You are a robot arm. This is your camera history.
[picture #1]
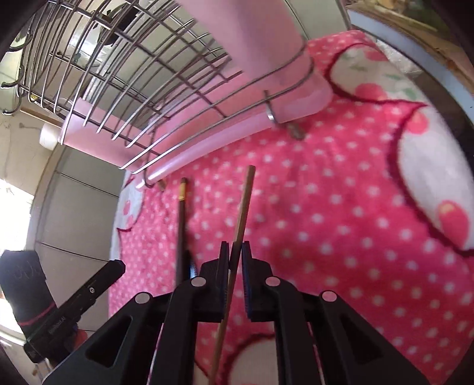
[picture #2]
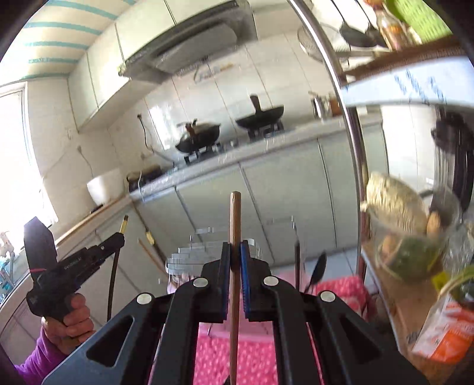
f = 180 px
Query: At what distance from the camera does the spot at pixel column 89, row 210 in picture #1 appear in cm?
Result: 68.1
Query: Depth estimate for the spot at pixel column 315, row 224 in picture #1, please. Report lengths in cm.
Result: 11.4
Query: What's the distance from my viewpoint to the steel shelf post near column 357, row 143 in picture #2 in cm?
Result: 31.4
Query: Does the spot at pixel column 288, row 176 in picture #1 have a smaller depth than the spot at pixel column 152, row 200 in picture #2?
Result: yes
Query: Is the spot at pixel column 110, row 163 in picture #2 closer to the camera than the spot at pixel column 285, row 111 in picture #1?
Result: no
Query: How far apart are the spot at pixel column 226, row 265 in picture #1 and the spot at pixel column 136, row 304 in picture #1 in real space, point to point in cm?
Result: 5.2
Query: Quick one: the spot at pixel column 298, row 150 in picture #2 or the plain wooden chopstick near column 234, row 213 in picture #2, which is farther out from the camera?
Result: spot at pixel column 298, row 150 in picture #2
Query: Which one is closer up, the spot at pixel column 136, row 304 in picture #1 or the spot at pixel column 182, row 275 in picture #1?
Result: spot at pixel column 136, row 304 in picture #1
